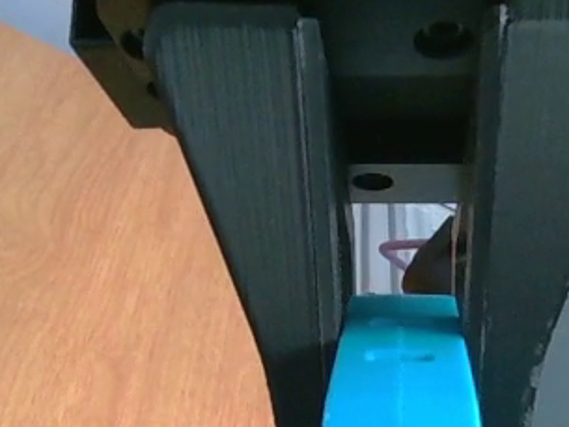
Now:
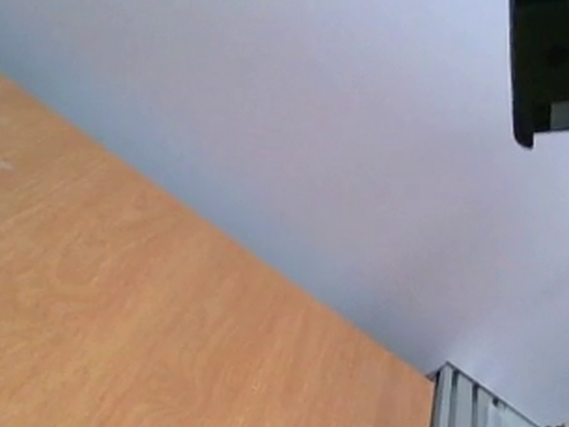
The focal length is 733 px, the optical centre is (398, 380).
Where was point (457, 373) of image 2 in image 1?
hidden
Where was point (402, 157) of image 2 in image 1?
out of view
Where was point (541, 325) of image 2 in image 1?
hidden
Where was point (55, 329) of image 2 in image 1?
out of view
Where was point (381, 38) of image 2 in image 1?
out of view
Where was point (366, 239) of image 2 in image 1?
hidden
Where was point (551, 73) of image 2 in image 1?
moved
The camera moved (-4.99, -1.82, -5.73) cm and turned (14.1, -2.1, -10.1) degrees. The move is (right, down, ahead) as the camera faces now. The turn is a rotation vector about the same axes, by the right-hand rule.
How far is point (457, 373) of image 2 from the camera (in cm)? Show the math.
Match in image 1: hidden, so can't triangulate
Depth by eye ≈ 83.7 cm
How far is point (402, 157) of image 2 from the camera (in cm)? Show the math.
Match in image 1: out of view, so can't triangulate
Depth by eye ≈ 71.0 cm
